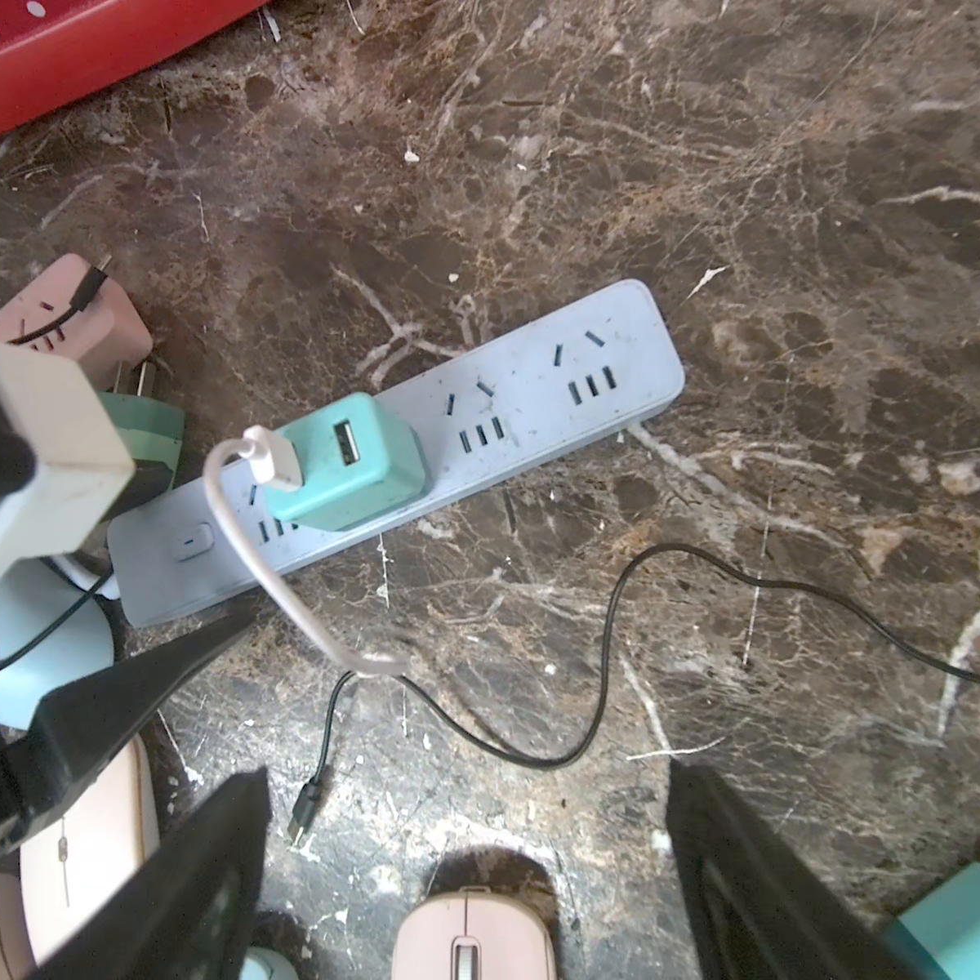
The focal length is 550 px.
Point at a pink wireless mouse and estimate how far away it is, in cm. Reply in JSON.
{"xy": [469, 937], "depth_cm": 19.0}
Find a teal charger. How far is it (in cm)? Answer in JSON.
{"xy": [360, 457], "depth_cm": 15.7}
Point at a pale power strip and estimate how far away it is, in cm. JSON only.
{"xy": [578, 376], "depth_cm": 19.5}
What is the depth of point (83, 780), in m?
0.140
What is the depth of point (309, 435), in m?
0.160
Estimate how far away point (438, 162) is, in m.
0.242
